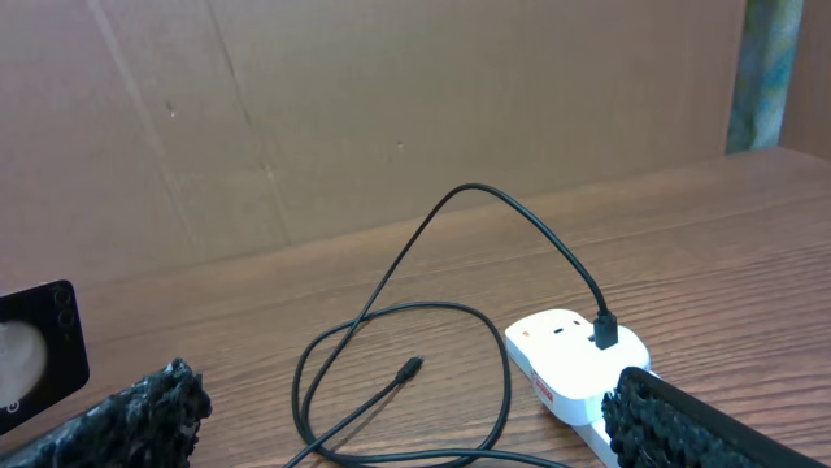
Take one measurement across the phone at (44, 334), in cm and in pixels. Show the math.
True span ≈ 7.0 cm
Endpoints: (44, 284), (44, 408)
Apparent span = 408 - 284 = 124 px
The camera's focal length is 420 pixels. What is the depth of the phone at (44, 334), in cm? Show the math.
Distance from the camera = focal length × true span / apparent span = 420 × 7.0 / 124 = 23.7 cm
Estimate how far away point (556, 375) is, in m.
0.255
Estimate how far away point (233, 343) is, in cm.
44.2
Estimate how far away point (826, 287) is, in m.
0.341
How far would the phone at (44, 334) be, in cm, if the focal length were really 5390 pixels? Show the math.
Distance from the camera = focal length × true span / apparent span = 5390 × 7.0 / 124 = 304.3 cm
